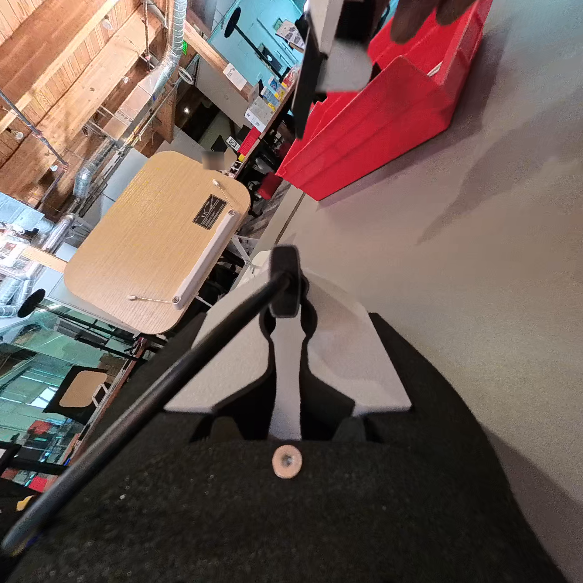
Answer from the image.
Prompt: Which is the more distant of the spot at pixel (27, 83) and the spot at pixel (118, 229)?
Response: spot at pixel (27, 83)

Prompt: Camera distance of the spot at pixel (421, 301) in centimeters? Number only.
Response: 20.2

Prompt: How far is the spot at pixel (414, 287) from me, looking through this camera in centimeters? Number only.
Response: 21.6

Prompt: depth from camera for the spot at pixel (467, 2)
Answer in centimeters. Number only.
Response: 16.8

